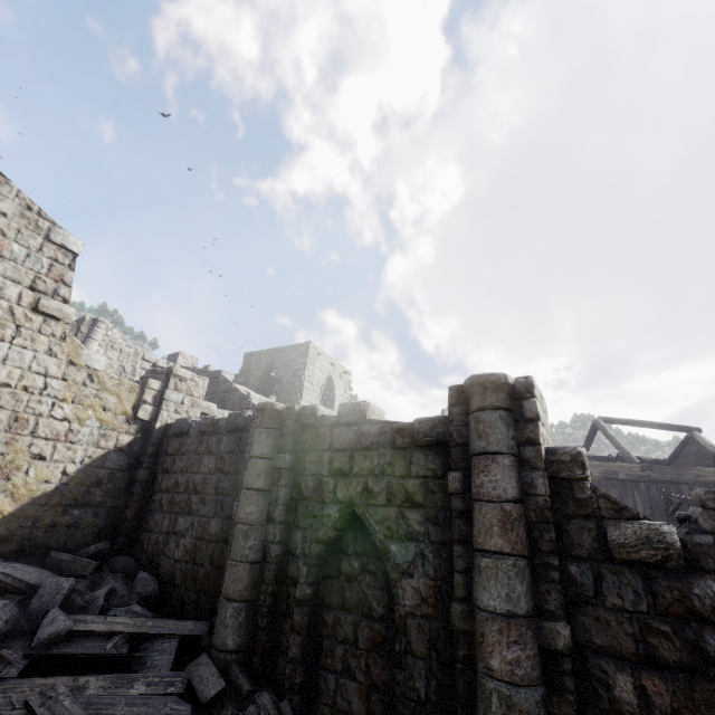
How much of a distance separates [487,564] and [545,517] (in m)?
0.95

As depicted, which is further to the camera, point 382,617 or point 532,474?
point 382,617

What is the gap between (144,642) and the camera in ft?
19.8

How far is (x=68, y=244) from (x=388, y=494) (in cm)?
1032

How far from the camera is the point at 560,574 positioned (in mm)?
4336

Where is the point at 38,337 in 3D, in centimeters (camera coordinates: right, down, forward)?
(-772, -47, 866)

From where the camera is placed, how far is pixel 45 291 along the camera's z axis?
8.91 m

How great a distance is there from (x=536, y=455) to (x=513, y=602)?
1797 millimetres

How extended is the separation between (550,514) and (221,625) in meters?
5.69

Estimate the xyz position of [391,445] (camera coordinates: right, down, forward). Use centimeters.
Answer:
(61, 156, 637)

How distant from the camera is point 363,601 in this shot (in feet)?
19.3

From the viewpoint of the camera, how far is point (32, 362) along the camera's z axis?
849cm

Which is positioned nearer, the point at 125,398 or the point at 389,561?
the point at 389,561

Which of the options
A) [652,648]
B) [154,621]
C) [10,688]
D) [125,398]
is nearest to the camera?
[652,648]

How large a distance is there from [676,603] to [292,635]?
5.41 m

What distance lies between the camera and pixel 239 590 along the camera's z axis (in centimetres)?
632

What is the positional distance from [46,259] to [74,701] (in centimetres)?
921

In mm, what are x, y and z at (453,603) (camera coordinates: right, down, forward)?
(1261, 3252, 4719)

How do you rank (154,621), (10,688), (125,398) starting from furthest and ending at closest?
1. (125,398)
2. (154,621)
3. (10,688)

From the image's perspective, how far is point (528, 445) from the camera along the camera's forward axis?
4977 millimetres

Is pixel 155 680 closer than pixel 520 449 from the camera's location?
No

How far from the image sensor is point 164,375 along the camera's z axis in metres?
11.1

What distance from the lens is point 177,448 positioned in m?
9.76
